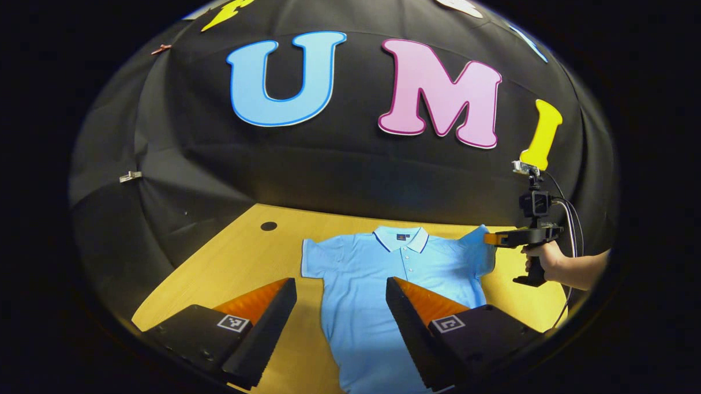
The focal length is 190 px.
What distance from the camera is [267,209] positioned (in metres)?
0.622

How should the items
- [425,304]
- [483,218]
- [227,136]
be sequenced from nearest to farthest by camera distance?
[425,304], [227,136], [483,218]

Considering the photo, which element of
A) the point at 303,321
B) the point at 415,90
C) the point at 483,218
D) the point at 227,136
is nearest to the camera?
the point at 303,321

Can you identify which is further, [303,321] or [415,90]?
[415,90]

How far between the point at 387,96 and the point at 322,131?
18.0 centimetres

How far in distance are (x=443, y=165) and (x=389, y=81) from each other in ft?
0.920

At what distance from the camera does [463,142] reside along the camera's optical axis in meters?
0.401

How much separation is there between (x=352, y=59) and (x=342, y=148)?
0.257 m

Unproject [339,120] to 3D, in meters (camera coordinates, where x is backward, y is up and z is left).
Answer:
(-0.401, 0.200, 0.025)

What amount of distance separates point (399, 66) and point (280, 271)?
0.592m

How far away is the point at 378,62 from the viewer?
1.025ft

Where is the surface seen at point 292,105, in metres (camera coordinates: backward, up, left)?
(-0.373, 0.243, 0.135)

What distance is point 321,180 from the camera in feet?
1.712

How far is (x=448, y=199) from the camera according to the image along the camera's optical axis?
1.690 feet

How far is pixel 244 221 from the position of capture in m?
0.535

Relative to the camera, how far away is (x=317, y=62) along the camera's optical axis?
1.034 feet

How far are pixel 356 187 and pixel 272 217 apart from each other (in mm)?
298

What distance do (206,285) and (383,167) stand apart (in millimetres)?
544

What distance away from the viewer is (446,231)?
538 mm

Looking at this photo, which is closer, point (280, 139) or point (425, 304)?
point (425, 304)

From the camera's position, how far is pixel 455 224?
0.574m

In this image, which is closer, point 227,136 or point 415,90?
point 415,90

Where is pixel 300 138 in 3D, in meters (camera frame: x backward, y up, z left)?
(-0.433, 0.166, 0.124)
